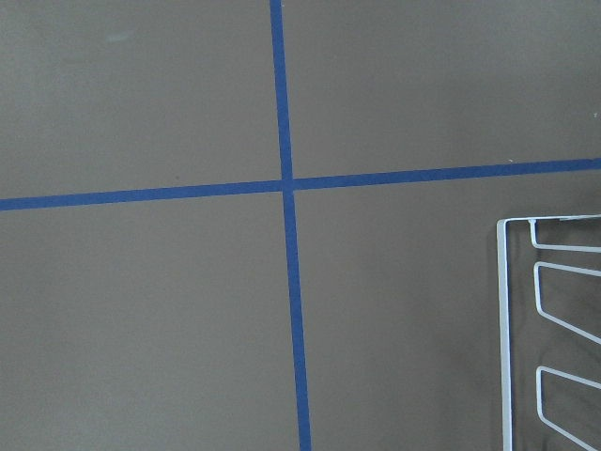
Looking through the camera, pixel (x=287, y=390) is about 38.9 centimetres away.
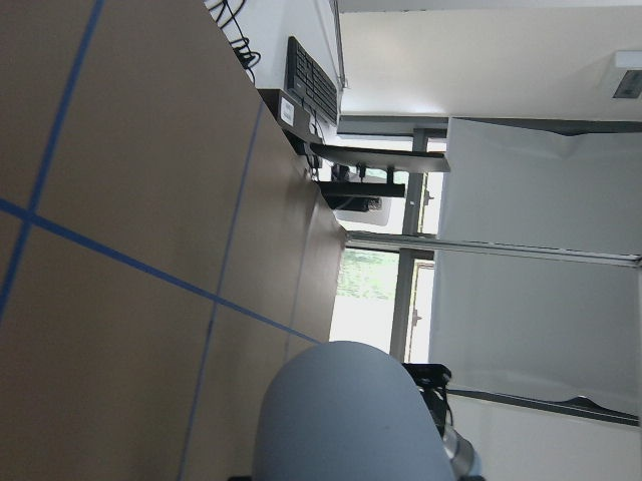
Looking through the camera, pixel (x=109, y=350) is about 56.8 centimetres away.
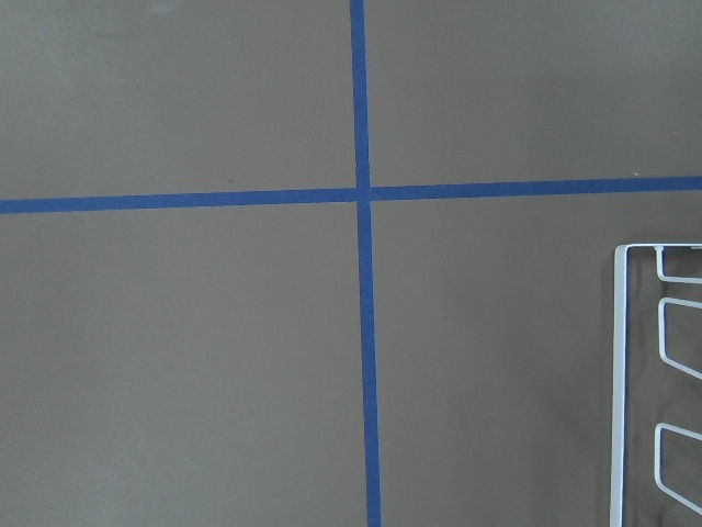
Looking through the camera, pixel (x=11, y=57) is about 38.7 centimetres away.
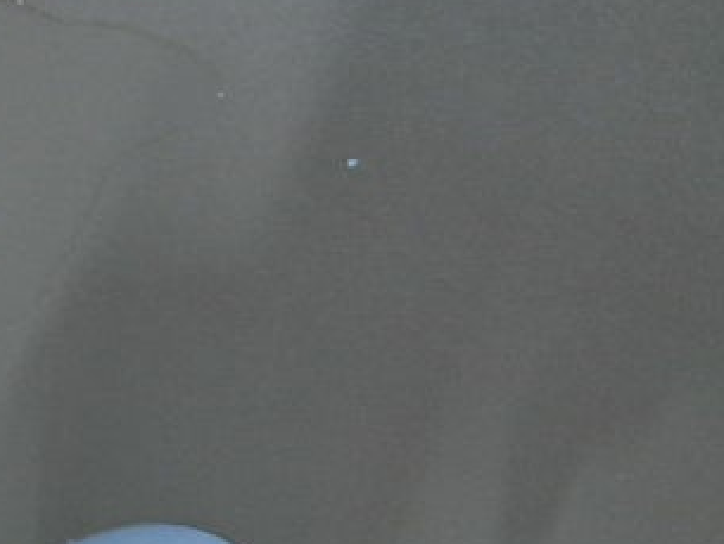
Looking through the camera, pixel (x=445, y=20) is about 21.3 centimetres away.
